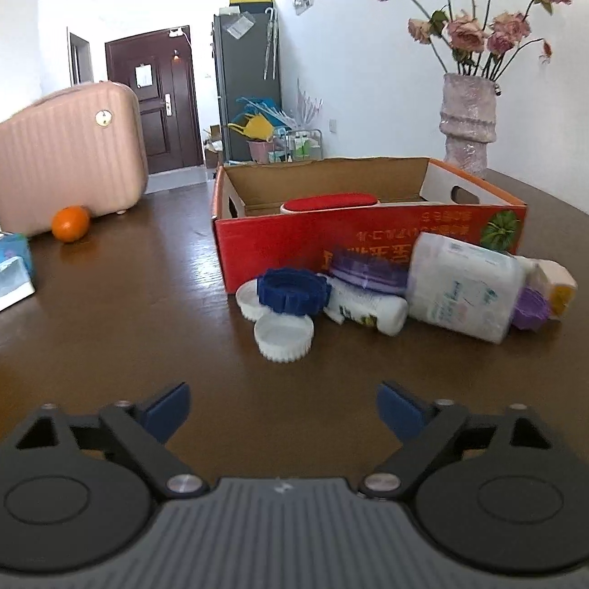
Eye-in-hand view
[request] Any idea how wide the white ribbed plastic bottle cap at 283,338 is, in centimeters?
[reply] 3.9
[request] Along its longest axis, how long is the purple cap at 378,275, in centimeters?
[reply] 5.9
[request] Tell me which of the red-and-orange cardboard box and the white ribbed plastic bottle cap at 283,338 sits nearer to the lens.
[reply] white ribbed plastic bottle cap
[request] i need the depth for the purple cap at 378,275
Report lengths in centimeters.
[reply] 23.8
